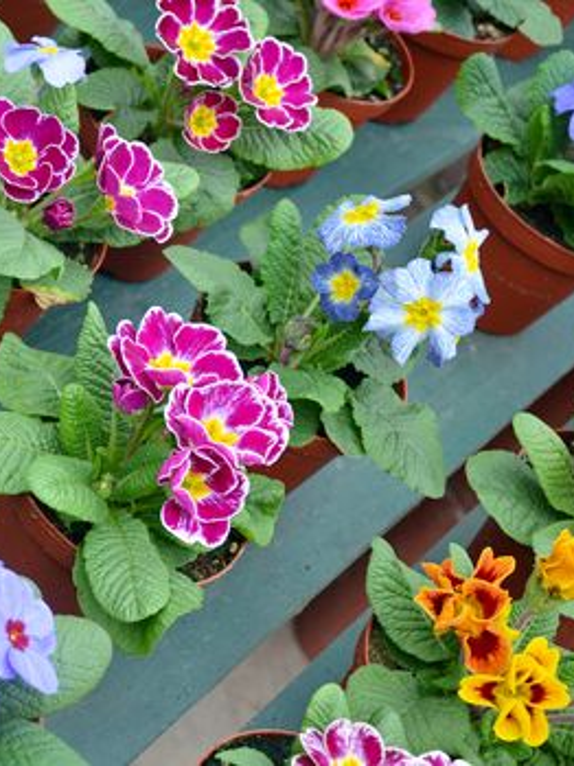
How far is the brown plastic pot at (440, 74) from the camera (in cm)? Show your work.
Endpoints: (377, 120), (507, 37)
True span ≈ 6.9 cm
Span in the image = sqrt((507 - 377)^2 + (120 - 37)^2) = 154 px
Focal length ≈ 2100 px
Distance from the camera = focal length * true span / span in the image = 2100 * 6.9 / 154 = 94.1 cm
